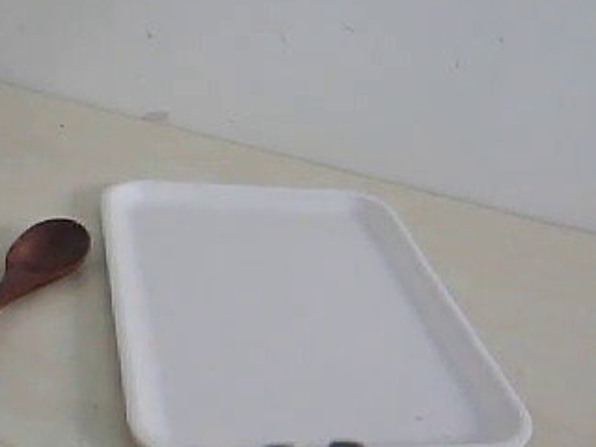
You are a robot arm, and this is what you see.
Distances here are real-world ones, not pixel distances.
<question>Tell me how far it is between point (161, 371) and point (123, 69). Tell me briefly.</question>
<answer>The Euclidean distance from point (161, 371) to point (123, 69) measures 331 mm.</answer>
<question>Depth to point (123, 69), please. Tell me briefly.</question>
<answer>The distance between the lens and point (123, 69) is 709 mm.</answer>
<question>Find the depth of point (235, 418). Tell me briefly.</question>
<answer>The depth of point (235, 418) is 426 mm.</answer>
